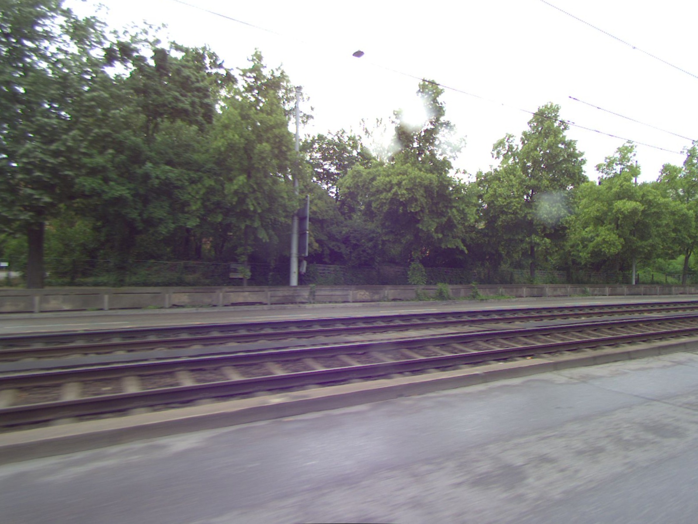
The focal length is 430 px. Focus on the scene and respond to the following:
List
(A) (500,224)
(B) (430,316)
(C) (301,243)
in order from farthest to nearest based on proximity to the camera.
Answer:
1. (A) (500,224)
2. (C) (301,243)
3. (B) (430,316)

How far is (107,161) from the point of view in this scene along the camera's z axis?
15.6 m

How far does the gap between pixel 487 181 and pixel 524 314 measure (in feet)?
64.9

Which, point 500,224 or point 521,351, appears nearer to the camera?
point 521,351

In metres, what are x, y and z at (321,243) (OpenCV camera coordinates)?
(-1.72, -1.10, 27.03)

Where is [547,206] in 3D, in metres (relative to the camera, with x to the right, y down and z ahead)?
(12.81, -3.45, 27.65)

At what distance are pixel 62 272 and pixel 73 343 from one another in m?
21.0

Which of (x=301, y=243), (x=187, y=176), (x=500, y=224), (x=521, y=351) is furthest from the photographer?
(x=500, y=224)

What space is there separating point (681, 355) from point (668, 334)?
2.42 metres

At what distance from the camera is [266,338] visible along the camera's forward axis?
8.42m

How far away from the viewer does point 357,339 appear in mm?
7627

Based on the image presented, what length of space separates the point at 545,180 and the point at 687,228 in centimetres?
1920

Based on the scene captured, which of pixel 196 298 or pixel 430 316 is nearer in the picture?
pixel 430 316

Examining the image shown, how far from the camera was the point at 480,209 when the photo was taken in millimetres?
30739

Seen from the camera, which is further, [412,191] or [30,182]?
[412,191]

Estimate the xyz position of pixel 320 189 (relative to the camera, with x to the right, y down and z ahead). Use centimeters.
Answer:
(-179, -441, 2732)

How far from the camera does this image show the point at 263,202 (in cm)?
1947

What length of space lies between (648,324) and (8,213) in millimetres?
20936

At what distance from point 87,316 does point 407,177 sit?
15.9 metres

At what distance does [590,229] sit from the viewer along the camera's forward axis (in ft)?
121

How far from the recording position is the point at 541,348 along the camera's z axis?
7876mm

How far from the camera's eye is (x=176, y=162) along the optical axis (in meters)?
18.3

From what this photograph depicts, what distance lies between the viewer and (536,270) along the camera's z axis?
36.3 meters
